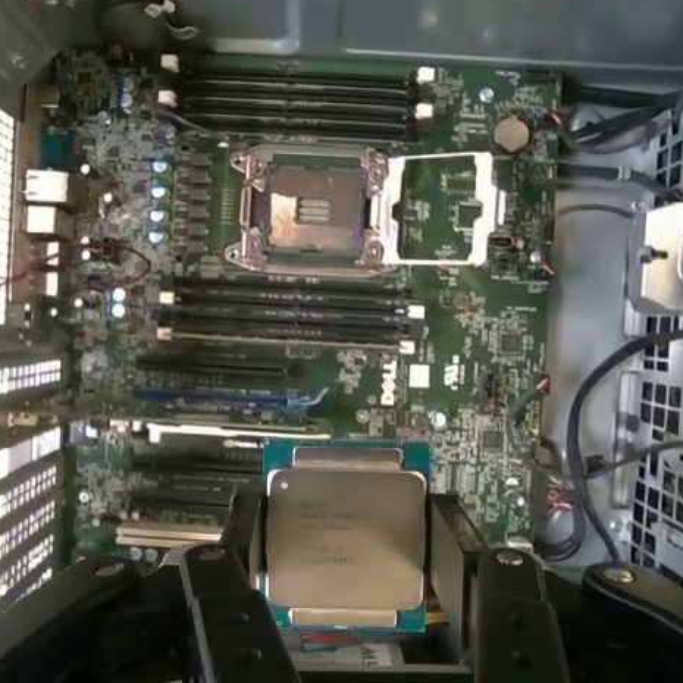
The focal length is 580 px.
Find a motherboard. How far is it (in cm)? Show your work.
Position in the image: (307, 256)
Edge pixels: (61, 302), (545, 322)
Size in the image = sqrt((545 - 61)^2 + (322 - 302)^2) = 484 px
True size ≈ 29.1 cm
Distance = focal length * true size / size in the image = 580 * 29.1 / 484 = 34.9 cm
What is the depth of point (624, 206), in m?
0.36
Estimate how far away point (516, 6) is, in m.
0.28
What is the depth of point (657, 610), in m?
0.09
